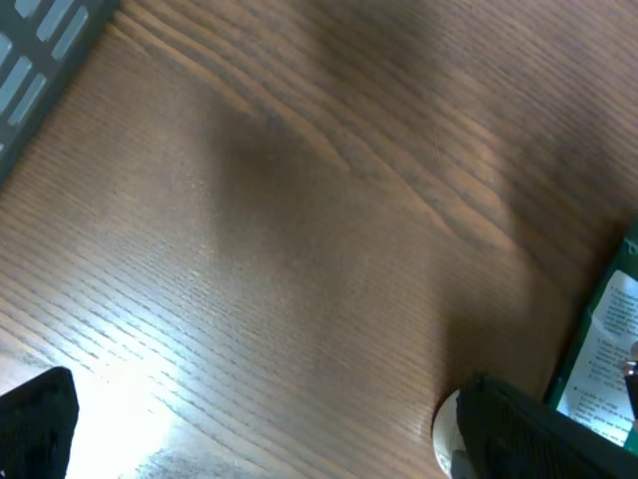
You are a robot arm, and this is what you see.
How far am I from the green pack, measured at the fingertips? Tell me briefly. 11.5 inches, roughly.
